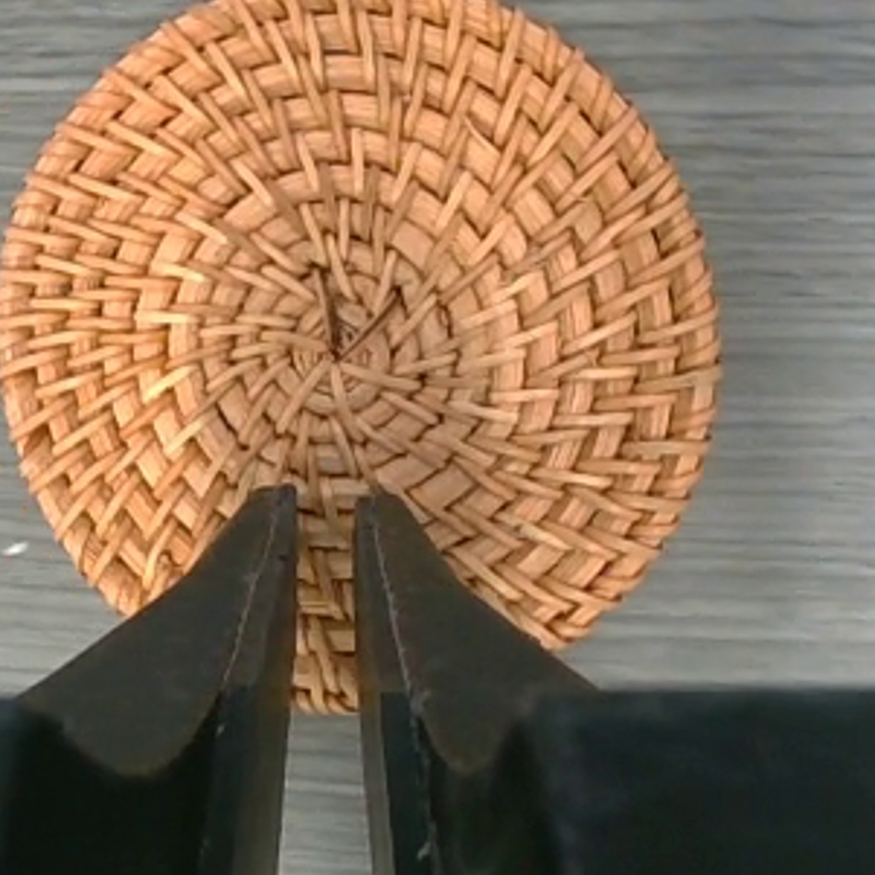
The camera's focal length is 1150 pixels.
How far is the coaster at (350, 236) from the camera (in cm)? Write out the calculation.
Physical span ~ 9.4 cm
Edges: (14, 434), (695, 226)
Apparent span = sqrt((695 - 14)**2 + (434 - 226)**2) = 712 px
Distance = focal length * physical span / apparent span = 1150 * 9.4 / 712 = 15.2 cm
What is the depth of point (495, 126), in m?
0.147
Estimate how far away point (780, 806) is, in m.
0.032
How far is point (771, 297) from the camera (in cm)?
15.1
